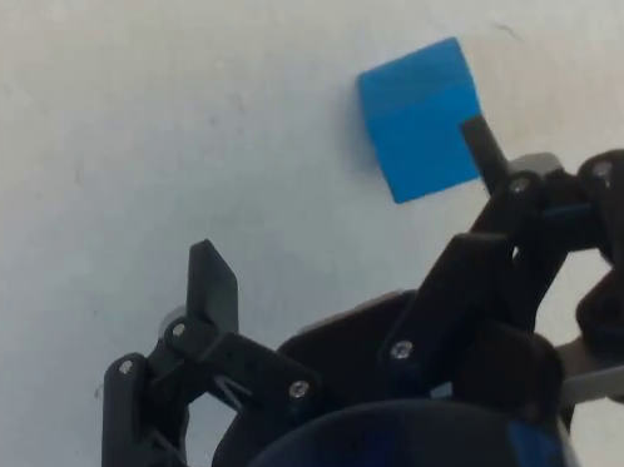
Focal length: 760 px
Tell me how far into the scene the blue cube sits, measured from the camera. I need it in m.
Around 0.338 meters.
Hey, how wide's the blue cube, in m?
Around 0.049 meters.
